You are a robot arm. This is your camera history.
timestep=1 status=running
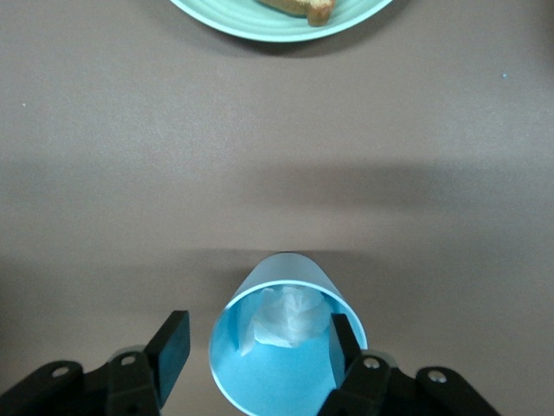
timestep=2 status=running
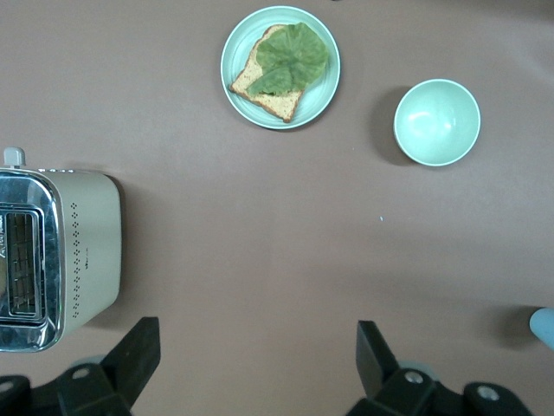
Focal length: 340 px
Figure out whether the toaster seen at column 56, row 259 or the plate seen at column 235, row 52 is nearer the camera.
The toaster.
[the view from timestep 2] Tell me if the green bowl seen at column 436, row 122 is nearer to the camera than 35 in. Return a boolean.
true
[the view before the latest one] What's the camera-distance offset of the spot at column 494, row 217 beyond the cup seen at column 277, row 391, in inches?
The spot at column 494, row 217 is farther by 2.2 in.
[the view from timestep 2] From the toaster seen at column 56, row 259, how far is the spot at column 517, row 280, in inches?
Approximately 29.4 in.
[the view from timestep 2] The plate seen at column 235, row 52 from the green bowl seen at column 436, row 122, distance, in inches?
approx 14.3 in
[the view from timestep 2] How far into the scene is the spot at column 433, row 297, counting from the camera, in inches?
Around 24.0 in.
